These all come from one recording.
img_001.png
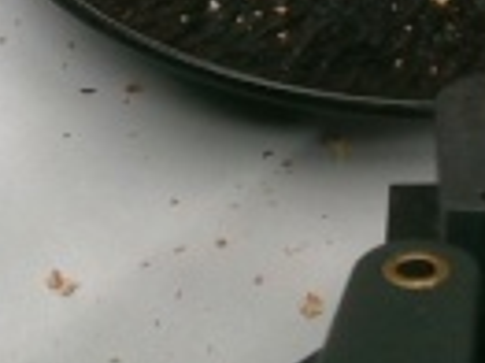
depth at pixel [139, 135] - 0.173 meters
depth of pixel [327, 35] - 0.166 meters
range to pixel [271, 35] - 0.164 meters
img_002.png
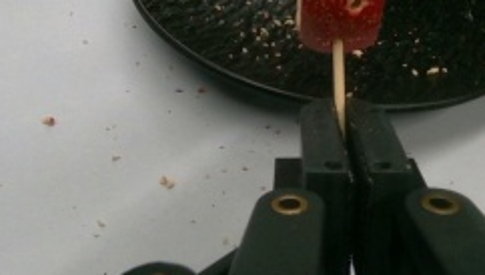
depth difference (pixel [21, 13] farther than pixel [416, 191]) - 0.147 meters
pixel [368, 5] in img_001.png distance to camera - 0.177 meters
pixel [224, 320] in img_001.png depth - 0.147 meters
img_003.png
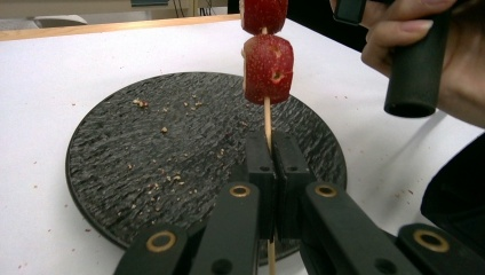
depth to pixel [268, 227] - 0.079 meters
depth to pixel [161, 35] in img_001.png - 0.157 meters
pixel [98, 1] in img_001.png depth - 0.163 meters
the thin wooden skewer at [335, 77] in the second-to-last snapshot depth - 0.098 meters
